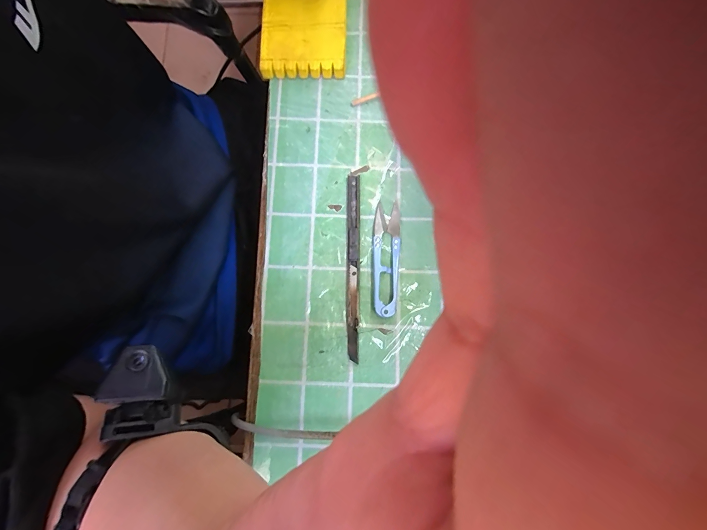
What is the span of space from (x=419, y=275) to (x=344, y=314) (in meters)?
0.073

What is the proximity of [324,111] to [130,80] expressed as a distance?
0.183 m

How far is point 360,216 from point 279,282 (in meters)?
0.093

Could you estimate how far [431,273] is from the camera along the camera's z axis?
0.289 meters

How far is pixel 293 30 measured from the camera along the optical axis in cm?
31.9

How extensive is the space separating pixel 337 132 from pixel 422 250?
138 mm

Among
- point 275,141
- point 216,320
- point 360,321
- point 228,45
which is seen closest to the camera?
point 360,321

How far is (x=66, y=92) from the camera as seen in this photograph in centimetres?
24.7

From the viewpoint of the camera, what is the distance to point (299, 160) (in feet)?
1.014

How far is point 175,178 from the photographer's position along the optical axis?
1.014ft

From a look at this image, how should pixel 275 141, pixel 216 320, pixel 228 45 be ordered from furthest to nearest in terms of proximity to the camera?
1. pixel 228 45
2. pixel 216 320
3. pixel 275 141

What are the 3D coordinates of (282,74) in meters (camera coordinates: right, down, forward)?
(-0.068, -0.182, 0.319)

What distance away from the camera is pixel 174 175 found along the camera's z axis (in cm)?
31.0

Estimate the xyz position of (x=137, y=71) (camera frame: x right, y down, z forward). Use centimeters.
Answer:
(-20.7, -18.5, 31.9)

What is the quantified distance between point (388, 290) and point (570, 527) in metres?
0.458

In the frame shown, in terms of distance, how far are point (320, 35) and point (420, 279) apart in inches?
9.84

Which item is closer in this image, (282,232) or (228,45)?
(282,232)

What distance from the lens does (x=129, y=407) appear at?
18.1 centimetres

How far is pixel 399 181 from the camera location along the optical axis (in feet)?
1.005

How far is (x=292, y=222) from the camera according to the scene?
299 millimetres

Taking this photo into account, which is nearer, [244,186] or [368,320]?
[368,320]

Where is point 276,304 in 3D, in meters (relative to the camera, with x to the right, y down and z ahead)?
(-0.066, 0.034, 0.287)

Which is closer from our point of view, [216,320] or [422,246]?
[422,246]
